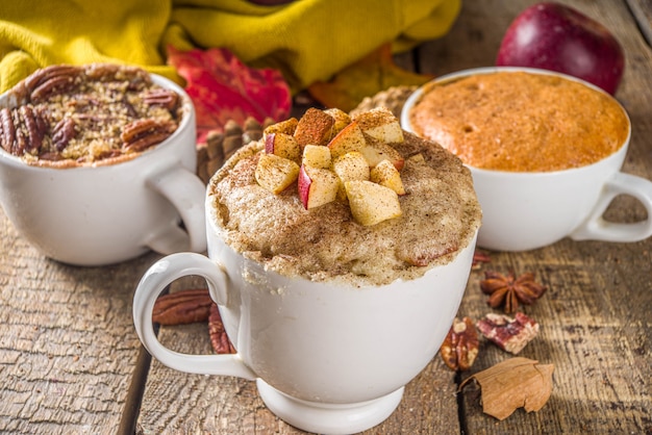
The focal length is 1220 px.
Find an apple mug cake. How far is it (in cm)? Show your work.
Location: (345, 200)
Edge pixels: (209, 192), (478, 208)
Apparent span = √((478 − 209)² + (208 − 192)²) = 269 px
True span ≈ 9.2 cm
Depth = focal length × true span / apparent span = 1220 × 9.2 / 269 = 41.7 cm
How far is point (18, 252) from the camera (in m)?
0.539
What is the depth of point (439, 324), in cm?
42.1
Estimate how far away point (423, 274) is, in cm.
39.9
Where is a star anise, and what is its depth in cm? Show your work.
Location: (510, 289)
Edge pixels: (480, 287), (544, 291)
Apparent span = √((544 − 480)² + (291 − 287)²) = 64 px
True span ≈ 2.7 cm
Depth = focal length × true span / apparent span = 1220 × 2.7 / 64 = 51.5 cm
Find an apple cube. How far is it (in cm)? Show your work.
Location: (372, 202)
Edge pixels: (345, 188), (401, 213)
Apparent span = √((401 − 345)² + (213 − 188)²) = 61 px
True span ≈ 2.0 cm
Depth = focal length × true span / apparent span = 1220 × 2.0 / 61 = 40.0 cm
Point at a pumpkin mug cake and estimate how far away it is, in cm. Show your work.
Location: (521, 121)
Edge pixels: (410, 112), (627, 129)
Apparent span = √((627 − 410)² + (129 − 112)²) = 218 px
True span ≈ 9.7 cm
Depth = focal length × true span / apparent span = 1220 × 9.7 / 218 = 54.3 cm
